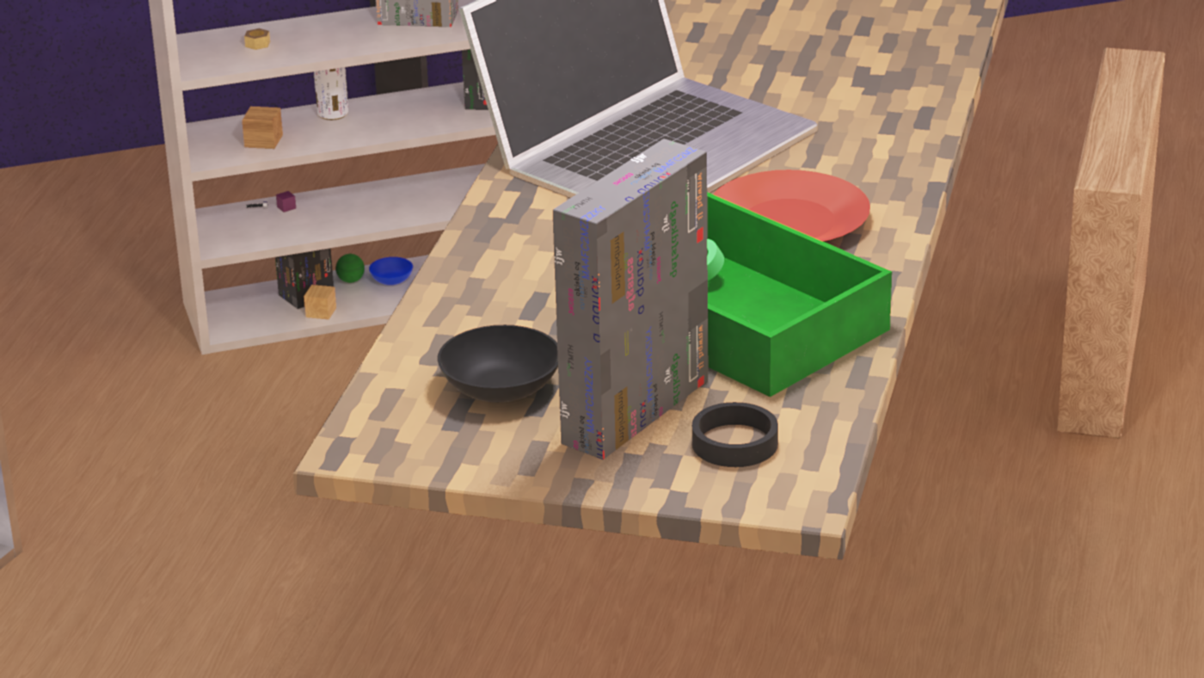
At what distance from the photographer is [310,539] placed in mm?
4270

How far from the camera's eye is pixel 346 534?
4.280 m

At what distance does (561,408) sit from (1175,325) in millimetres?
2143

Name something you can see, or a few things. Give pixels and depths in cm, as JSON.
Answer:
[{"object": "bowl", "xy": [499, 361], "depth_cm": 305.8}, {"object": "box", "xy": [631, 296], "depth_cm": 284.6}]

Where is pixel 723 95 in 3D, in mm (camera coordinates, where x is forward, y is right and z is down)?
(3627, 160, -319)

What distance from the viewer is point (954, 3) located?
3898 millimetres

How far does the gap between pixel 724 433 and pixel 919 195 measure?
597mm

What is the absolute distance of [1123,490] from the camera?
433.4 centimetres

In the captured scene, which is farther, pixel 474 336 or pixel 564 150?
pixel 564 150

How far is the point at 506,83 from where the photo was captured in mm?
3454

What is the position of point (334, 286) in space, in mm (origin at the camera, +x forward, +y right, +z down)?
(4931, -478, -93)

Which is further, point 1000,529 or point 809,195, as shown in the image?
point 1000,529

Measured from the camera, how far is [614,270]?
2804mm

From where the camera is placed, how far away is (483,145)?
17.861ft

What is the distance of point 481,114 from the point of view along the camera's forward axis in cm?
476.5

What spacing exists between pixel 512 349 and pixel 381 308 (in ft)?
5.981

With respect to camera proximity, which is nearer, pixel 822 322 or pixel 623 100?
pixel 822 322

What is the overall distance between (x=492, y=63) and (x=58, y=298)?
5.745ft
